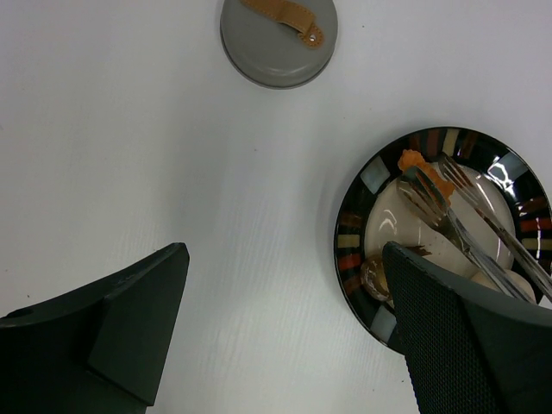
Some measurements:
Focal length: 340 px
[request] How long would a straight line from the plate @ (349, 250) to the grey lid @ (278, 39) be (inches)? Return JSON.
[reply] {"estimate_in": 7.9}
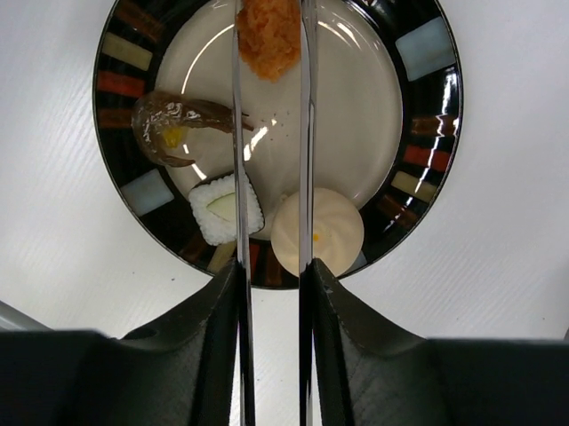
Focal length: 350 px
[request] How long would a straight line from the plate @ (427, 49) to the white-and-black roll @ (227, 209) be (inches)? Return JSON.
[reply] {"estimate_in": 5.9}
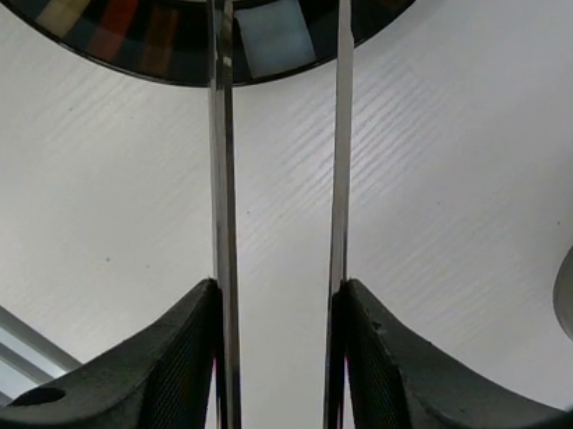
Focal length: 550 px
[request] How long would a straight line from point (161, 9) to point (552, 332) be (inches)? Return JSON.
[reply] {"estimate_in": 10.7}
